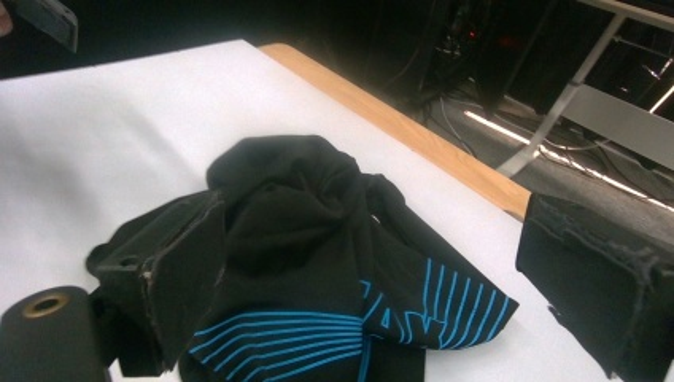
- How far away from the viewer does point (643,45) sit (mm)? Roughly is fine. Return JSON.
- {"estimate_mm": 1493}
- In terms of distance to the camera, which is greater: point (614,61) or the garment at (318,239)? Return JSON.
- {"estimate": "point (614,61)"}
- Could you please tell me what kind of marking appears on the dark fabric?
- The dark fabric is marked with bright blue stripes and some blue lettering.
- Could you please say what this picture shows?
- A crumpled black garment with blue markings lies on a white table between the dark jaws of a gripper, with cables and a metal frame in the background.
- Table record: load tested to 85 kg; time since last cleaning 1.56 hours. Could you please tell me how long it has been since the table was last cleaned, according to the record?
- 1.56 hours
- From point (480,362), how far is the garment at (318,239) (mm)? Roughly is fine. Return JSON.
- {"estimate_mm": 163}
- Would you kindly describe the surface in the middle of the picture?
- It is a white tabletop with a light wood-coloured strip along one edge.
